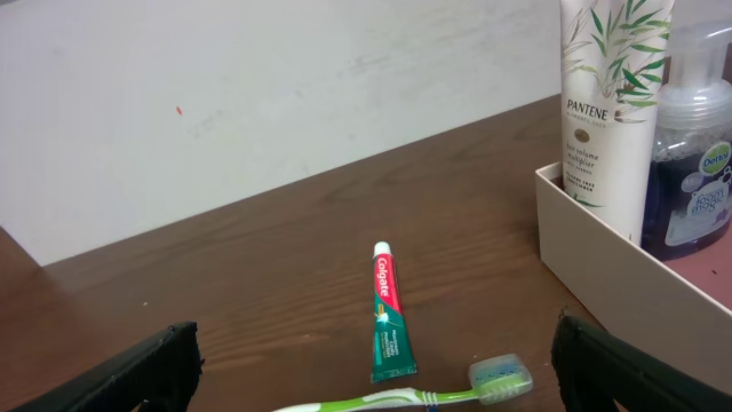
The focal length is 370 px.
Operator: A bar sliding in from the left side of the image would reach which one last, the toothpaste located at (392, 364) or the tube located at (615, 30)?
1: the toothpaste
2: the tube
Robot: 2
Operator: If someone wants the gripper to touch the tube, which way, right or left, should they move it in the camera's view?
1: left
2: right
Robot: 2
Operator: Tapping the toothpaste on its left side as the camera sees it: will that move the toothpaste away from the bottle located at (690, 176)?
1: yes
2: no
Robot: 2
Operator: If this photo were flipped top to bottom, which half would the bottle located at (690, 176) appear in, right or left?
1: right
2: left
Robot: 1
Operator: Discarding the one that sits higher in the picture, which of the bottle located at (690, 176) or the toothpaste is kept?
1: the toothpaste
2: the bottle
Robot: 1
